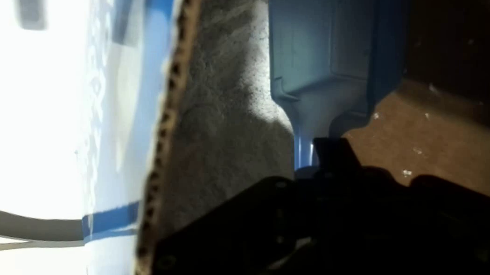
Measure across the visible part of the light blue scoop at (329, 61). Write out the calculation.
Real size ≈ 6.4 cm
Edge pixels: (269, 61), (404, 61)
Size in the image = 404 - 269 = 135 px
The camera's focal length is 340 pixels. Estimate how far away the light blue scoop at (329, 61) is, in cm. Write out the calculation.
Distance from the camera = focal length × real size / size in the image = 340 × 6.4 / 135 = 16.1 cm
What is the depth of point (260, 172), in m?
0.288
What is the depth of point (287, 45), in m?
0.162
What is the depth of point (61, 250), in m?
0.307
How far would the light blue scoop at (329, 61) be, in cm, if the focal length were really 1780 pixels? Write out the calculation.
Distance from the camera = focal length × real size / size in the image = 1780 × 6.4 / 135 = 84.4 cm
